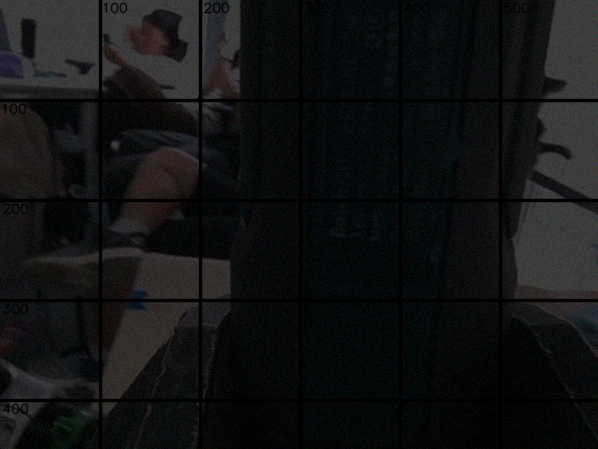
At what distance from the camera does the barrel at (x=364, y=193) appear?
0.061 m
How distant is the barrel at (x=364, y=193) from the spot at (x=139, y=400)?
0.034 m
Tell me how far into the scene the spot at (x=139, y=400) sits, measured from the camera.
0.065 m
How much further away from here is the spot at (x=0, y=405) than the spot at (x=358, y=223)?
0.237 m
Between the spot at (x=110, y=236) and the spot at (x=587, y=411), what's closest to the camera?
the spot at (x=587, y=411)
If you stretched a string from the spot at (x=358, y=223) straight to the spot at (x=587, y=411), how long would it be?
0.032 m
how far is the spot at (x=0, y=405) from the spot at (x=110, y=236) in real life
0.958 m
